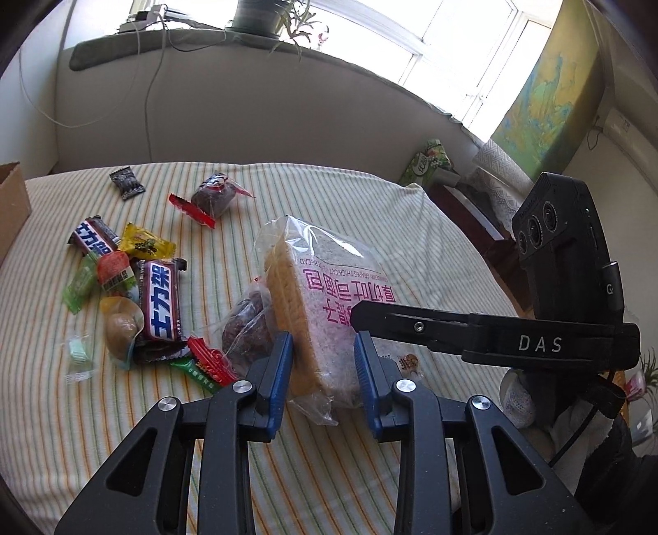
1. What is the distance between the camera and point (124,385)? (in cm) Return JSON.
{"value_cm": 10.4}
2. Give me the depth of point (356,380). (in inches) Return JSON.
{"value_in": 4.4}
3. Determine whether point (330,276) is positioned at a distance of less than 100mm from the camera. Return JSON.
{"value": false}
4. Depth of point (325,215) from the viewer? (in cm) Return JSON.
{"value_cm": 28.4}
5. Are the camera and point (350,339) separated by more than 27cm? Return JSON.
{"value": false}
